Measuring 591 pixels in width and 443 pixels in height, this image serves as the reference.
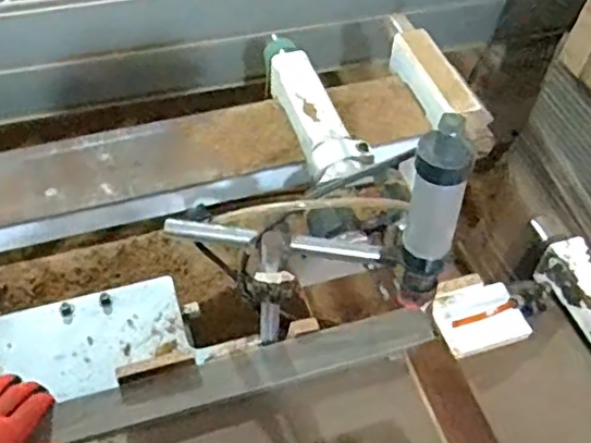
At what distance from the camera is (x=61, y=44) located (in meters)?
1.328

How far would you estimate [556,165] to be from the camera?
4.695 feet

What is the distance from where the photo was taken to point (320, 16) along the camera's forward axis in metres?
1.483

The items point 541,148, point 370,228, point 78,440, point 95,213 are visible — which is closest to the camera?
point 78,440

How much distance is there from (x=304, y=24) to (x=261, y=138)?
0.596 meters

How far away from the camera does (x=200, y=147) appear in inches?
38.30

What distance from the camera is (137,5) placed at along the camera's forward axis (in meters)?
1.319

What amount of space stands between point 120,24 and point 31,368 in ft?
2.655

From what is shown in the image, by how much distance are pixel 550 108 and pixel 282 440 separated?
100.4cm

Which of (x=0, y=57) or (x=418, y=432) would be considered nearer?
(x=418, y=432)

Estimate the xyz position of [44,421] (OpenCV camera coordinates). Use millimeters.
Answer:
(-253, 201, 659)

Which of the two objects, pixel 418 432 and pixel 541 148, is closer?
pixel 418 432

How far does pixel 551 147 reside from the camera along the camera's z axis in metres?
1.418

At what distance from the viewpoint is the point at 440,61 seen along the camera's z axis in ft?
3.301

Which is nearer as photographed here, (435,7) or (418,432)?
(418,432)

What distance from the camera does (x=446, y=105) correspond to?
0.992m

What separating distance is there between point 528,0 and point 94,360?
1.456m

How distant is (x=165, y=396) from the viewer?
2.292ft

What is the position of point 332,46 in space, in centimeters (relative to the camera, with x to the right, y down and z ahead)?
(8.4, -40.4, 152.6)

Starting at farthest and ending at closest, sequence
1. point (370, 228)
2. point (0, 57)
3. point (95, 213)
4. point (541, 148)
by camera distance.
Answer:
point (541, 148) → point (0, 57) → point (95, 213) → point (370, 228)

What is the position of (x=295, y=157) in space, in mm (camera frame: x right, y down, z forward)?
(-1, -94, 972)

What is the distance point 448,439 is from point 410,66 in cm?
58.3

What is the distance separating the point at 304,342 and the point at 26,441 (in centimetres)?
30.1
